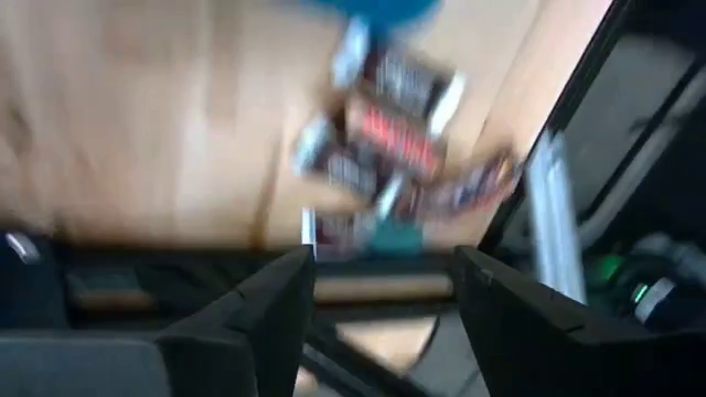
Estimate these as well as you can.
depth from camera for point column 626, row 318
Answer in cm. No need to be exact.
41 centimetres

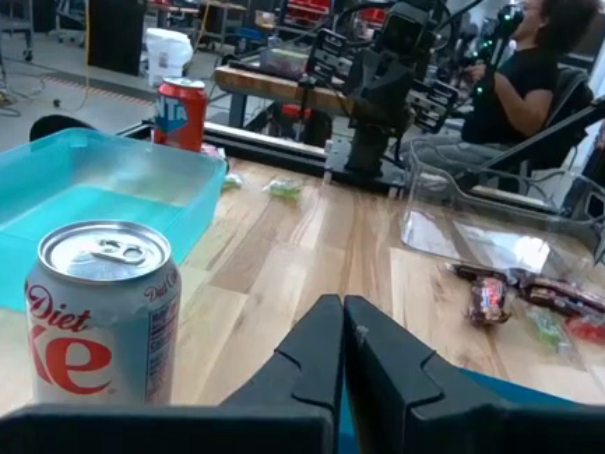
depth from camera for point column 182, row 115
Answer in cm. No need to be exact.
53 centimetres

